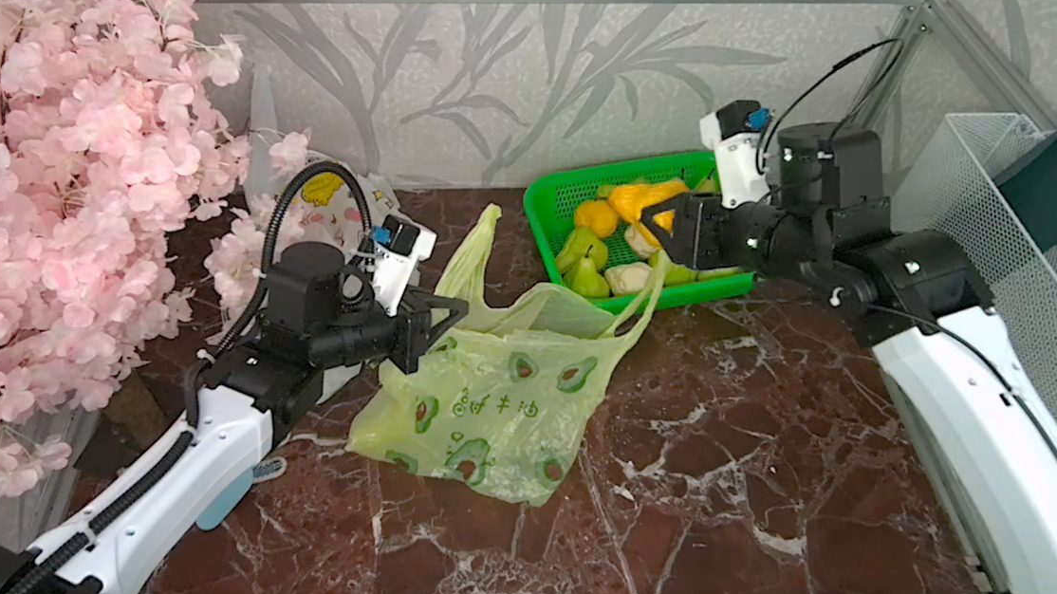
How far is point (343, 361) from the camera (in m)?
0.667
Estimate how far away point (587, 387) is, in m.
0.832
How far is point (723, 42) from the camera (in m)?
1.059
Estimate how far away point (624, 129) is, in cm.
118.7
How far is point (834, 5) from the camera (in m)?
1.009
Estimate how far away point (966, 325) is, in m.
0.452
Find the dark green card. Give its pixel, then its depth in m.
(1056, 187), 0.744 m
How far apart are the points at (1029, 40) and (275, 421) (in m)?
0.957
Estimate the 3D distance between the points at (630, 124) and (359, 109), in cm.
45.5
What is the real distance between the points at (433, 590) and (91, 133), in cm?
61.7
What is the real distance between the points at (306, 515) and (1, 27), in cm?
62.3
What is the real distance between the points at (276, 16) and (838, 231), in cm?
81.4
